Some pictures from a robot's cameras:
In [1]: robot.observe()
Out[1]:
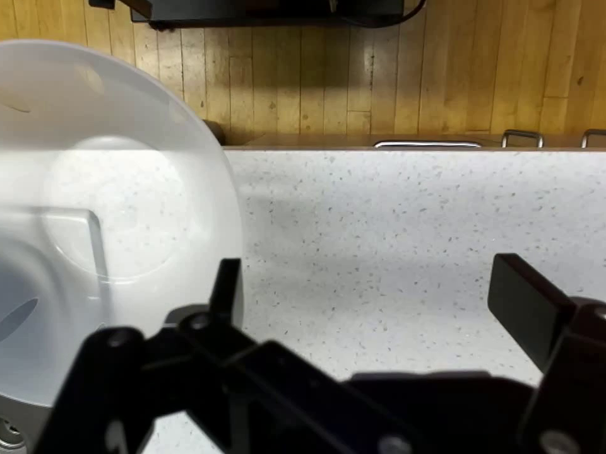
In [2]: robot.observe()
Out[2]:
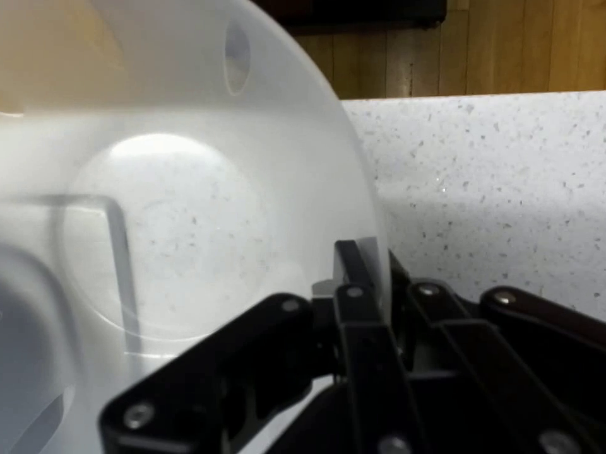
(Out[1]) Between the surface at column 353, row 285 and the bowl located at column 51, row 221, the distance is 9 in.
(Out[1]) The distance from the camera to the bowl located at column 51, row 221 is 13 in.
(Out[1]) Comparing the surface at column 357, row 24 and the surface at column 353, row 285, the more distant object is the surface at column 357, row 24.
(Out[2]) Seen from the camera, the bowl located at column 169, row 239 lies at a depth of 9 in.
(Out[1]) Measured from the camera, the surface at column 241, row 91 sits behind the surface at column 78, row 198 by 32 in.
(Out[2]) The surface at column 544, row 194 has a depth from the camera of 9 in.
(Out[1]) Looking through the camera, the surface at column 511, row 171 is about 12 in away.
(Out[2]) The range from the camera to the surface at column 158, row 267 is 9 in.
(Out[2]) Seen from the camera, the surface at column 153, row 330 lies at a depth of 9 in.
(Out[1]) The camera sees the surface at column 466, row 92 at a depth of 44 in.
